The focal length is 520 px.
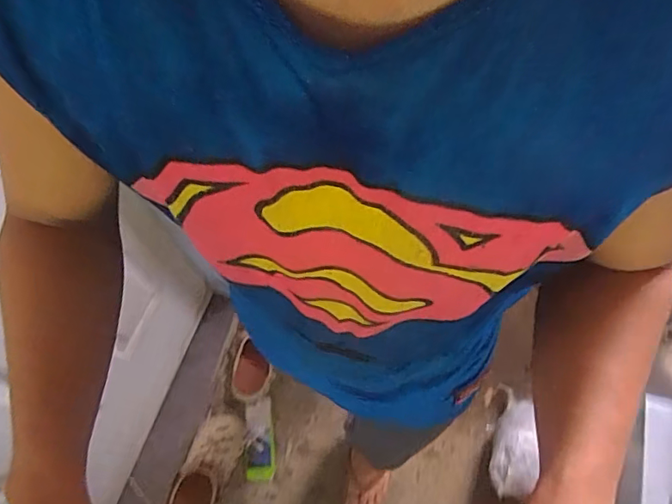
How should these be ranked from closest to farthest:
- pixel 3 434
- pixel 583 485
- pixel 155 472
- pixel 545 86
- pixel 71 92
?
pixel 545 86 → pixel 71 92 → pixel 583 485 → pixel 3 434 → pixel 155 472

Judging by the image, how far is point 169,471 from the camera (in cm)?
129.9

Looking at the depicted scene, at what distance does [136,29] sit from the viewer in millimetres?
234

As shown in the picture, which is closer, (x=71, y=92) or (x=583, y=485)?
(x=71, y=92)

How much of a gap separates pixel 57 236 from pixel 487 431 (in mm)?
1187

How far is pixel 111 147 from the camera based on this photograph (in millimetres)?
300

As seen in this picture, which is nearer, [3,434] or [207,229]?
[207,229]

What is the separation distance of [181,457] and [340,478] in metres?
0.407

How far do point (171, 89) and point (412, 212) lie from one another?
141mm

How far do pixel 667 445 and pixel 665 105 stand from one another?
422 millimetres

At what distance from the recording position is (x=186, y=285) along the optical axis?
1.443 metres

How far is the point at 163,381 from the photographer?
136.7 cm

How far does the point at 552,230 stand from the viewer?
282 millimetres

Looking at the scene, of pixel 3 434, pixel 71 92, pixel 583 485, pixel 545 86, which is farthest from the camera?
pixel 3 434

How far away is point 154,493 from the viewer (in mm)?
1257

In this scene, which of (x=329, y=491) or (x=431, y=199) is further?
(x=329, y=491)

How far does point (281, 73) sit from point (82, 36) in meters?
0.098

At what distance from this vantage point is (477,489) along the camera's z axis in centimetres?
128.7

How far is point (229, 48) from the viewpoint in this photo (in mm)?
230

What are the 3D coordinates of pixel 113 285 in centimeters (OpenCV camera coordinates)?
(-18.6, 2.8, 43.4)

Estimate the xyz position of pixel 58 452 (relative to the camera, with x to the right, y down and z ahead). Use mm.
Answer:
(-189, 137, 354)

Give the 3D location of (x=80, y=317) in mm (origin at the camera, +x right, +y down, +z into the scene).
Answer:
(-200, 51, 406)

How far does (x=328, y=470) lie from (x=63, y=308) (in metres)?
1.075
